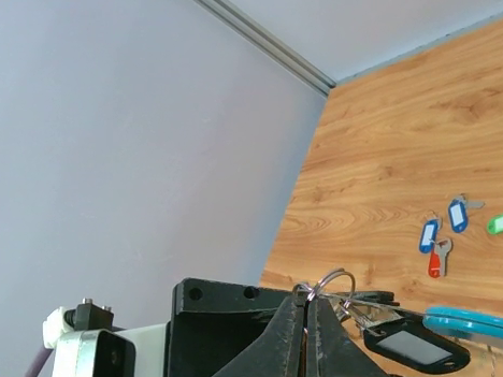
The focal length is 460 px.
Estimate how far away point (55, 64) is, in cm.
78.3
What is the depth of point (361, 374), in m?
0.080
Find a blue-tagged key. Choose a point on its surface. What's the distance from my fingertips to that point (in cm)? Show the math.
Where the fingertips would meet: pixel (287, 302), depth ≈ 14.9 cm
Blue-tagged key: pixel (432, 227), depth ≈ 62.6 cm
Ahead = object depth - fingertip depth = 62.6 - 14.9 = 47.7 cm
Right of the fingertips ≈ 17.8 cm
Down from the fingertips ≈ -4.4 cm
Total distance = √(ahead² + right² + down²) = √(47.7² + 17.8² + (-4.4)²) = 51.1 cm
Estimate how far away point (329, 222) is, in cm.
83.4
